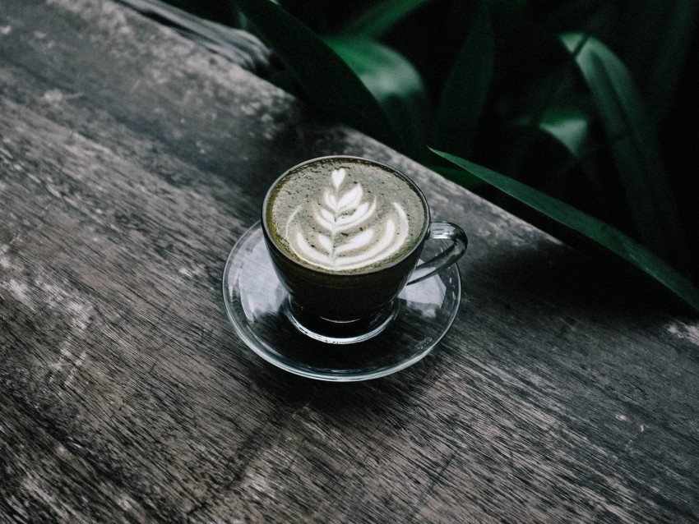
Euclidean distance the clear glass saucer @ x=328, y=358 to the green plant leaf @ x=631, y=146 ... 32.8 centimetres
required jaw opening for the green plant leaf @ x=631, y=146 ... 3.4 centimetres
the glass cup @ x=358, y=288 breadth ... 10.2 centimetres
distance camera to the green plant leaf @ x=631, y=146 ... 72.0 centimetres
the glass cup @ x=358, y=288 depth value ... 50.9 centimetres
